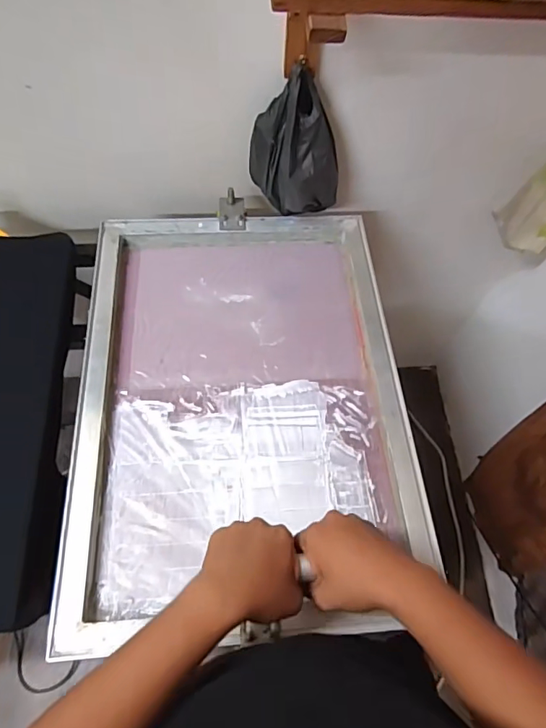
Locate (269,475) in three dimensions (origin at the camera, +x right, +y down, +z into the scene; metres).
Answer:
(-0.005, 0.154, 0.673)

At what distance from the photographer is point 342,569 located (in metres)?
0.469

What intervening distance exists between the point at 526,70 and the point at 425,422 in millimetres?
970

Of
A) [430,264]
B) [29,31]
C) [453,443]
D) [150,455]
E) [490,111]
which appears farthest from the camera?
[453,443]

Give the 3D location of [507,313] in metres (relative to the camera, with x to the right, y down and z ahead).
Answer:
(0.588, -0.128, 1.225)

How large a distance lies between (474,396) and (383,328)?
2.577ft

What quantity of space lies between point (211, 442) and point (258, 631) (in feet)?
0.809

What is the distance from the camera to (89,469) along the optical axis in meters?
0.639

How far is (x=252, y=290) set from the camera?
0.815 m

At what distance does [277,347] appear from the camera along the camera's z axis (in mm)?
770

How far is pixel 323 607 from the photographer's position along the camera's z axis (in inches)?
18.82

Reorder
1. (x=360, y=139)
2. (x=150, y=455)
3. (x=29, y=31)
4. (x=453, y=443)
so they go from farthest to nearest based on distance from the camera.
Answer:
(x=453, y=443) → (x=360, y=139) → (x=29, y=31) → (x=150, y=455)

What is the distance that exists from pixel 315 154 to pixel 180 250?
10.93 inches

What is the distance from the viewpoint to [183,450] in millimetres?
682

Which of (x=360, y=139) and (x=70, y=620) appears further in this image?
(x=360, y=139)

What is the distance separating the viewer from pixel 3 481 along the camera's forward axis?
70.6 cm

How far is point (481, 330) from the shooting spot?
1.333 m

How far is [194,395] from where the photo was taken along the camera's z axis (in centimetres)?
72.5

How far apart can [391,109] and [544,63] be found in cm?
31.3

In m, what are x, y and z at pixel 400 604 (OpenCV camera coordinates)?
(0.114, 0.216, 0.439)

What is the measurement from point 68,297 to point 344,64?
2.544 ft

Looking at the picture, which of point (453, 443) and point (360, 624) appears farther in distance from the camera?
point (453, 443)
